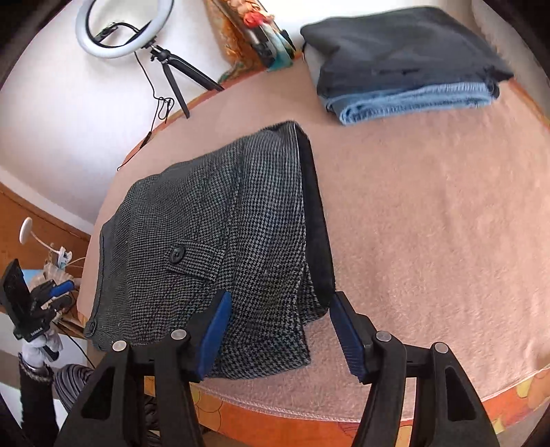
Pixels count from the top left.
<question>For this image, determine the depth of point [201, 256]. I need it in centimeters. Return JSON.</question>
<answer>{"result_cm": 15.0}</answer>
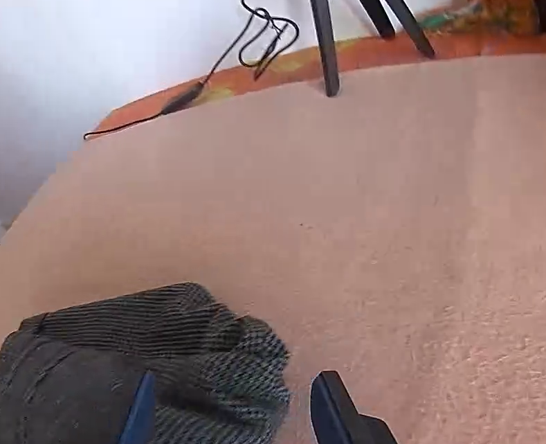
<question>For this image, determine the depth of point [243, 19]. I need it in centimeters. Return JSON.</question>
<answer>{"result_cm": 48.0}</answer>
